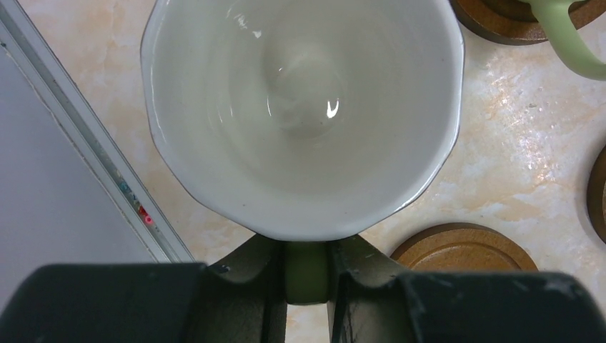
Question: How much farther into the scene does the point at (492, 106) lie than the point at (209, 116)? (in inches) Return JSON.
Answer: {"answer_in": 3.6}

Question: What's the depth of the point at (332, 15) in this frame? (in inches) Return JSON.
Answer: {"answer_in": 4.3}

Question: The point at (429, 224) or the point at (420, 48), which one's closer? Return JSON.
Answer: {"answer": "point at (420, 48)"}

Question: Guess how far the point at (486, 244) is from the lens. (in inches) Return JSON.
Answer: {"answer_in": 8.0}

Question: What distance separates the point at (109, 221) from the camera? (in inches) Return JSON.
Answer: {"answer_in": 10.2}

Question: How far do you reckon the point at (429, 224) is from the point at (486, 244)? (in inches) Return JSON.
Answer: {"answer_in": 1.5}

